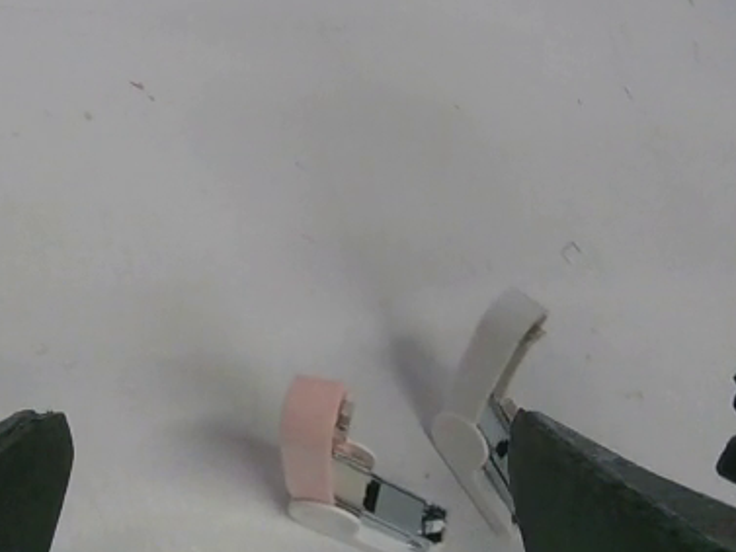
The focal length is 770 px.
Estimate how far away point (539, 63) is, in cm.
44.0
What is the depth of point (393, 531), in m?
0.269
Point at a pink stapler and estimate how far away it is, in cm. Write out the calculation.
Pixel: (340, 498)
Edges: (297, 521), (373, 460)
Apparent size = √((373 - 297)² + (521 - 460)²) = 97 px
Real size ≈ 3.5 cm
Distance = focal length · real size / apparent size = 770 · 3.5 / 97 = 27.8 cm
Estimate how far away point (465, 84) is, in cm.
40.2
